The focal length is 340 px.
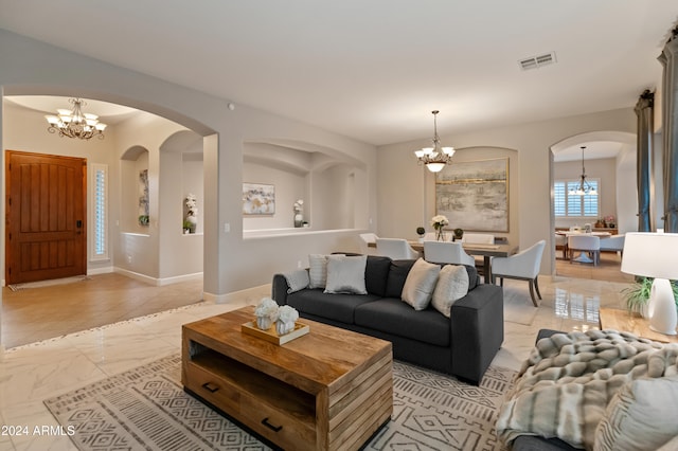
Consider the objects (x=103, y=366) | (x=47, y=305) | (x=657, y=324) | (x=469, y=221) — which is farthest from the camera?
(x=469, y=221)

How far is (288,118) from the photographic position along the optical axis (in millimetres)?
5746

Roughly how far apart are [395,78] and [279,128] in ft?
7.56

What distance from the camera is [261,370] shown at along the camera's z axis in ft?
6.17

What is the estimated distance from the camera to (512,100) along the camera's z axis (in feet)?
15.9

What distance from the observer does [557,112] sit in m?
5.51

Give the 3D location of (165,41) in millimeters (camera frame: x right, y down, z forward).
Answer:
(-1640, -1741, 3178)

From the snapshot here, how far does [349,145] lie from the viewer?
284 inches

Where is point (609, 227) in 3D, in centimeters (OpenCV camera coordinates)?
(797, 5, 988)

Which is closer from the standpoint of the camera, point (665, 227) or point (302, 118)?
point (665, 227)

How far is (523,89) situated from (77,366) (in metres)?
5.75

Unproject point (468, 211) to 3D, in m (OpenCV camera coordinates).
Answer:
(2.71, -0.30, 7.00)

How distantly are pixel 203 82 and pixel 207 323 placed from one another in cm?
307

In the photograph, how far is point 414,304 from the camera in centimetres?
285

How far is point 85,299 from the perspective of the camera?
197 inches

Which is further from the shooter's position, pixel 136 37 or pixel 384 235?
pixel 384 235

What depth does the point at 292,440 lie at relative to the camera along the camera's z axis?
1.73m

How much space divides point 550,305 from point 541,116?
127 inches

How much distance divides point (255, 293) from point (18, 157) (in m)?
5.04

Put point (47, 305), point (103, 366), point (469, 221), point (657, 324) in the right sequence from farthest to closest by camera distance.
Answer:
point (469, 221)
point (47, 305)
point (103, 366)
point (657, 324)

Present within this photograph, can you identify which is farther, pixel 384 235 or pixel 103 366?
pixel 384 235

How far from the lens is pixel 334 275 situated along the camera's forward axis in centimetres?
346

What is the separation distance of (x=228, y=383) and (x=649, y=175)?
586 cm
